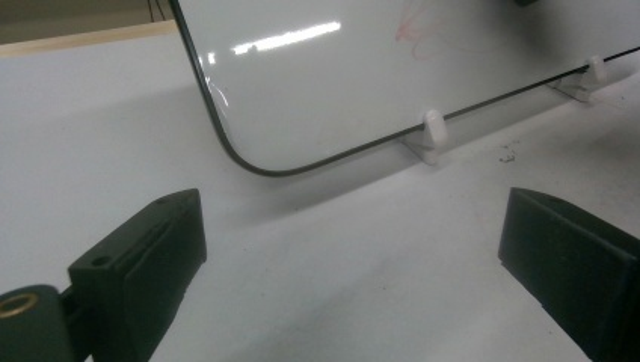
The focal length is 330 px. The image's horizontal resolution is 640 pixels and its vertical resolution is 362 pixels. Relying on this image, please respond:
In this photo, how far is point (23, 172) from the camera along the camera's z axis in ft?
0.677

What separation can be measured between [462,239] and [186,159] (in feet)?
0.582

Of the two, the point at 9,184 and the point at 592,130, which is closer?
the point at 9,184

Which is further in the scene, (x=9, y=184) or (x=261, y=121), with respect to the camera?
(x=9, y=184)

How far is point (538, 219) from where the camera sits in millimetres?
82

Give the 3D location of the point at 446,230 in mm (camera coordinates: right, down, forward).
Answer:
(70, 27, 183)

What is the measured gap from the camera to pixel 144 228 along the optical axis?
0.070 meters

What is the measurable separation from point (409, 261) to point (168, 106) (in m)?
0.212

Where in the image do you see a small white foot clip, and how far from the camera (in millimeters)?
(433, 131), 200 millimeters

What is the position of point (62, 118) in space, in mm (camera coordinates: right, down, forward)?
(-193, -47, 243)

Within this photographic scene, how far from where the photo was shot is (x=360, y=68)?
0.606 feet

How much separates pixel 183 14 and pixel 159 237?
122mm

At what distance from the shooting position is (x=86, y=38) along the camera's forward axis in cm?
37.0

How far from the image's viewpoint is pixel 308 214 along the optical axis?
0.188 meters

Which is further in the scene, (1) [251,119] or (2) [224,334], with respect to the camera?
(1) [251,119]

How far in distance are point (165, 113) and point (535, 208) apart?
24.7 cm

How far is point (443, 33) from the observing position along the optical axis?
20.6 centimetres

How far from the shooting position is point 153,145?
22.6cm
